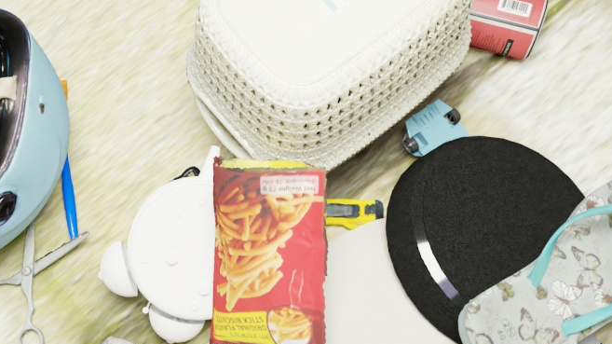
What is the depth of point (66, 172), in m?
0.852
